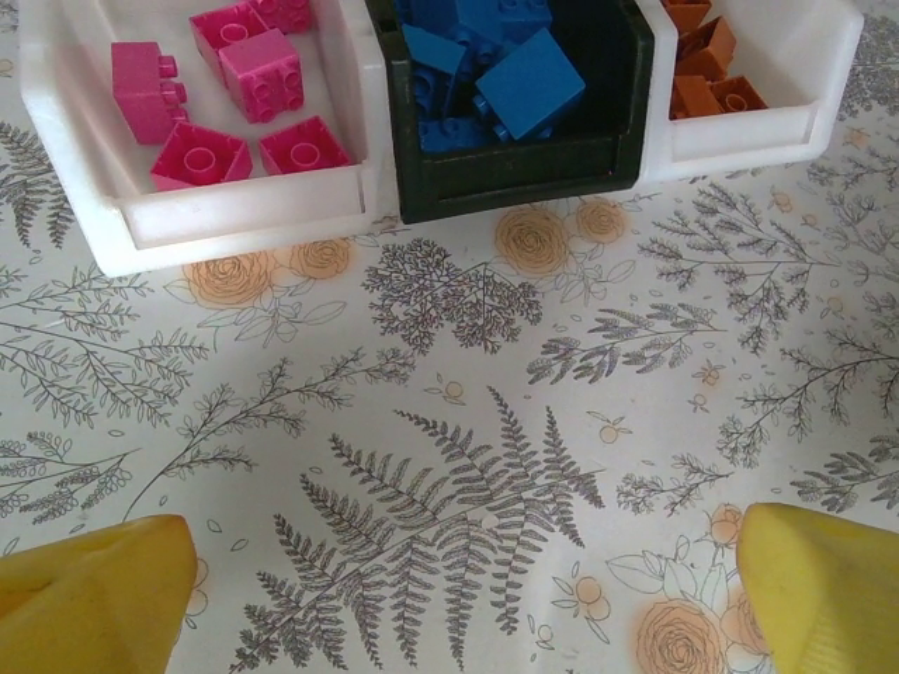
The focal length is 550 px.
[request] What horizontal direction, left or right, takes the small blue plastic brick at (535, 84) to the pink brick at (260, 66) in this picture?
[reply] left
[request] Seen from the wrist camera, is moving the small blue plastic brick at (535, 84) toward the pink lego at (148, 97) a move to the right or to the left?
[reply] left
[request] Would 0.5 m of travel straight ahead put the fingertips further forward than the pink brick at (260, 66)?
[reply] yes
